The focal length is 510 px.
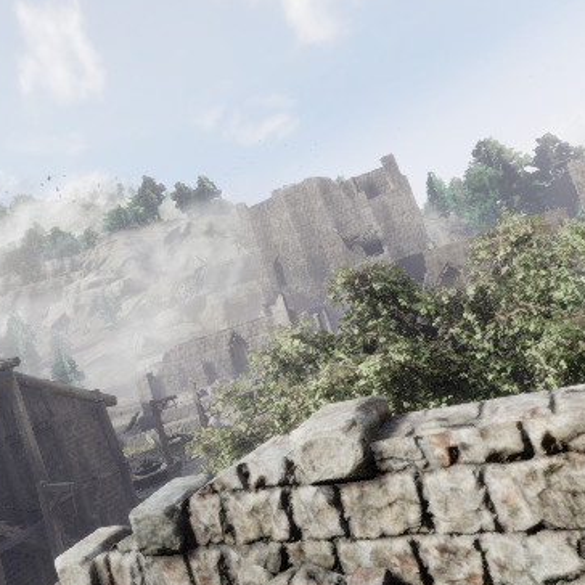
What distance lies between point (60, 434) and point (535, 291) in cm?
1842

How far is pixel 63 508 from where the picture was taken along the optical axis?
19.6 metres

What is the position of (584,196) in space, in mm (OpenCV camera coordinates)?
(19895, -6762, 38085)

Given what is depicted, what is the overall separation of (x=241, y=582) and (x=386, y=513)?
1653 millimetres

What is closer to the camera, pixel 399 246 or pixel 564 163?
pixel 399 246

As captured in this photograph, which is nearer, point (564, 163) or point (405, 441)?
point (405, 441)

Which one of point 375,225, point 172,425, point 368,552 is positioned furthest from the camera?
point 375,225

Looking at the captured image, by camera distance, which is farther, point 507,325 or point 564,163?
point 564,163

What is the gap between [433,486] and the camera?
393 cm

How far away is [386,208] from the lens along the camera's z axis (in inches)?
2454

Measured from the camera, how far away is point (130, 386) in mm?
70710

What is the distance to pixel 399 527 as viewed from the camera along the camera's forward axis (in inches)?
161

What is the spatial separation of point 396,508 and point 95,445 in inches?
810

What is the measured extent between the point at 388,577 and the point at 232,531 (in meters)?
1.44

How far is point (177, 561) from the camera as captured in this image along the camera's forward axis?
5.09 m

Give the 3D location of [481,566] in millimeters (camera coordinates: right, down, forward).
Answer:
(1276, 1892, 3855)

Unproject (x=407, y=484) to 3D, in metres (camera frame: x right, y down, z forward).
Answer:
(0.82, 1.41, 4.01)

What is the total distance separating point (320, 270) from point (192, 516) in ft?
194

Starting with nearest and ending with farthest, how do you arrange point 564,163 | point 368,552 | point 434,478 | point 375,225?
point 434,478 < point 368,552 < point 375,225 < point 564,163

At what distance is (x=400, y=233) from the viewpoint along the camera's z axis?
204 ft

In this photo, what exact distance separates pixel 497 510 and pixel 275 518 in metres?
1.78

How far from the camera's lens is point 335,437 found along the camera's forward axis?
13.5 feet

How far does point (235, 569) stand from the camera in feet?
15.7
